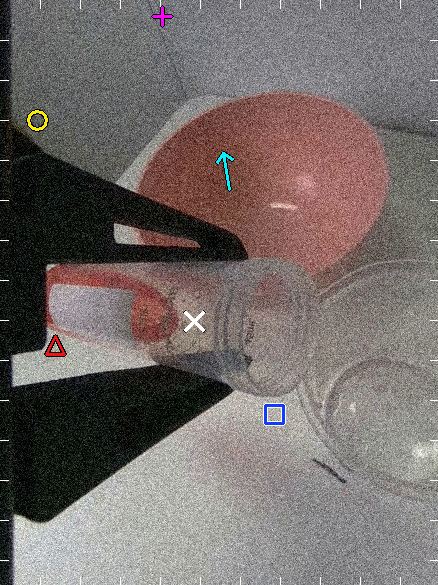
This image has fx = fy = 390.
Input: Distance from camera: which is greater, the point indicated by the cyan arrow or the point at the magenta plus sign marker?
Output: point at the magenta plus sign marker
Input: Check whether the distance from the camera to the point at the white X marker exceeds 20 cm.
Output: No
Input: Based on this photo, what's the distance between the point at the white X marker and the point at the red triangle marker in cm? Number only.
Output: 24.3
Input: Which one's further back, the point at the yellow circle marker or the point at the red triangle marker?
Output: point at the yellow circle marker
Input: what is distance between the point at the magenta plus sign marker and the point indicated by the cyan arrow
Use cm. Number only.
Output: 16.4
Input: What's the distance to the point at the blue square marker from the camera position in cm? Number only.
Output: 24.1
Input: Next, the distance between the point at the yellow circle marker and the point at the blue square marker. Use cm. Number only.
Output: 67.8
